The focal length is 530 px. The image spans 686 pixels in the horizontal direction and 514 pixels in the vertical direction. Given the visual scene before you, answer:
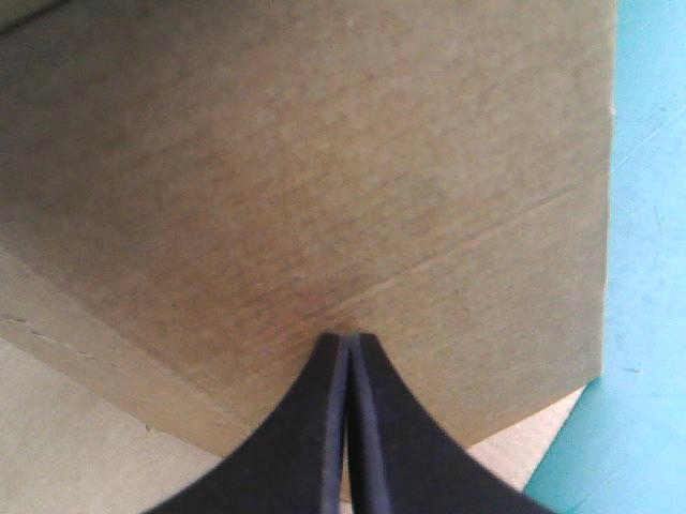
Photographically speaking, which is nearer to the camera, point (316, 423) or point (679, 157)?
point (316, 423)

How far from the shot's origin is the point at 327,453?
0.073 m

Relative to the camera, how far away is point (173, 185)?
8.3 centimetres

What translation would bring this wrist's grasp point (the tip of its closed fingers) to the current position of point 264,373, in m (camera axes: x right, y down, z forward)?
(-0.019, 0.001, 0.000)

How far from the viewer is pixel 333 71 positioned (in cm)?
8.0

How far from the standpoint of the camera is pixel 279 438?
0.252 ft

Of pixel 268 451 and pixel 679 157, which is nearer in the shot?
pixel 268 451

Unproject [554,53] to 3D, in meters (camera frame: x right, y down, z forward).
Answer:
(0.036, -0.030, 0.090)

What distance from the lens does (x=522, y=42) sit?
87 millimetres

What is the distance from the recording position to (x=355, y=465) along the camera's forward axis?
97 millimetres

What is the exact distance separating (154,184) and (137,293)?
0.078ft

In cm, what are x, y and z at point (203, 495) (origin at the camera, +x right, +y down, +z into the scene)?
(-1.6, 3.1, 6.2)

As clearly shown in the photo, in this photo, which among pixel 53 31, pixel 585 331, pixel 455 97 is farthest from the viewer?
pixel 585 331

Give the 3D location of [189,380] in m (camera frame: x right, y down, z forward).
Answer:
(-0.033, 0.033, 0.116)

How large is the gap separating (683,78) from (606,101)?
18.0 cm

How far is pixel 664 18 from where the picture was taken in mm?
261

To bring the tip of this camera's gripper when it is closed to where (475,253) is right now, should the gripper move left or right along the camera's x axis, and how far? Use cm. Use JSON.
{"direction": "right", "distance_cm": 2.9}

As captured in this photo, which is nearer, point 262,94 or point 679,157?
point 262,94

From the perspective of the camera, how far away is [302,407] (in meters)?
0.086

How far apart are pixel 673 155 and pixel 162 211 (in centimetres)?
22.1

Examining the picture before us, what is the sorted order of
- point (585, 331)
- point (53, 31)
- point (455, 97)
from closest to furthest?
1. point (53, 31)
2. point (455, 97)
3. point (585, 331)

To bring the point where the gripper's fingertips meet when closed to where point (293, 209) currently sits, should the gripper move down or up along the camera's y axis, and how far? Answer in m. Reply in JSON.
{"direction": "up", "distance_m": 0.036}

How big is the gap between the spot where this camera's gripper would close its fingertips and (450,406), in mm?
59

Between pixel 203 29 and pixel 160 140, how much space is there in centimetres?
1.8

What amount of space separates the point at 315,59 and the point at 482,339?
0.320ft

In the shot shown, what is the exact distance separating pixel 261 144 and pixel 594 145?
69 millimetres

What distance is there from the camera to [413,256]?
11.3 cm
